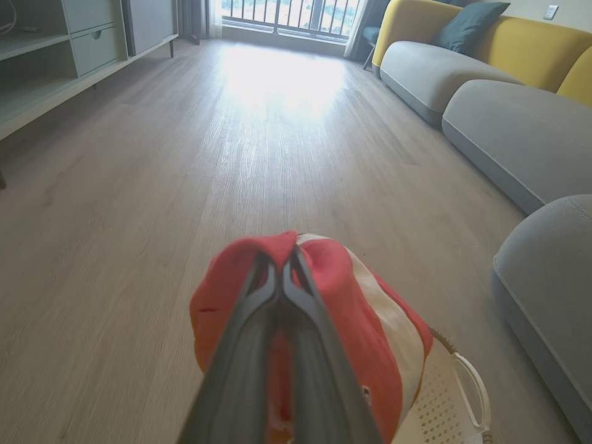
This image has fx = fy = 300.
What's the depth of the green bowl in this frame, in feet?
No green bowl in view, so I can't say.

Do you have the basket in sight? True or false?
True

What is the distance between the camera and the point at (209, 142), in feet?
It's 4.2 ft away.

